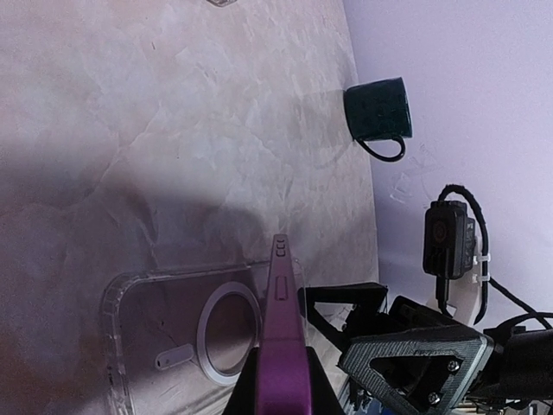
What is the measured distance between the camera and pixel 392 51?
0.546 metres

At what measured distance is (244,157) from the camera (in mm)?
176

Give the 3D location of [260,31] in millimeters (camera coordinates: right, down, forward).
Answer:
(-13, -132, 203)

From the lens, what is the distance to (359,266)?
1.354ft

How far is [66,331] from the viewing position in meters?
0.076

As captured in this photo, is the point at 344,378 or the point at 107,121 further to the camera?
the point at 344,378

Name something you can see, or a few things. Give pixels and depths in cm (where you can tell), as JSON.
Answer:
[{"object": "purple phone", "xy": [279, 328], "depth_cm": 8.1}, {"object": "clear case", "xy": [164, 337]}]

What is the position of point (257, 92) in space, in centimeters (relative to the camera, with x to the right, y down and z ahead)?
(-1.3, -7.6, 19.3)

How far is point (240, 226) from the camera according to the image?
16.9 centimetres

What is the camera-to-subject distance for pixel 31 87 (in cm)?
6.9

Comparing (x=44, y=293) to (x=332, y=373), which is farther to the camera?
(x=332, y=373)

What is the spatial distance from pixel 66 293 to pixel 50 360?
0.076 ft

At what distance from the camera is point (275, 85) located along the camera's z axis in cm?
21.8

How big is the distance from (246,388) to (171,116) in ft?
0.363

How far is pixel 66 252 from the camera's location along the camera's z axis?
80 mm

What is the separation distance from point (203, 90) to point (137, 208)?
73 millimetres

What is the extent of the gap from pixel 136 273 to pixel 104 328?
25 millimetres

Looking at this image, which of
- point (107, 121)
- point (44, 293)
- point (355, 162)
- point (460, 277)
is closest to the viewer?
point (44, 293)
